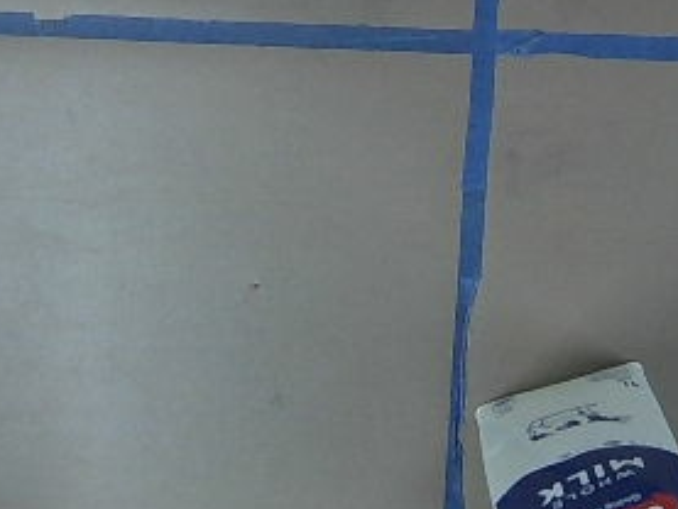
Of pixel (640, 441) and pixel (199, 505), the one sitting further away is pixel (199, 505).
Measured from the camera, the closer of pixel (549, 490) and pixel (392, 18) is pixel (549, 490).
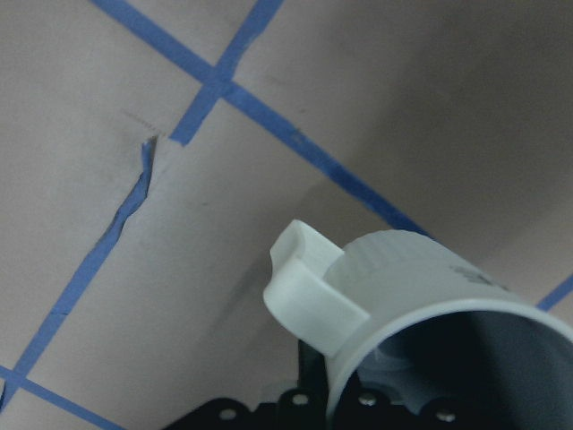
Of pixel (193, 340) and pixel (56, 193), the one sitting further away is pixel (193, 340).
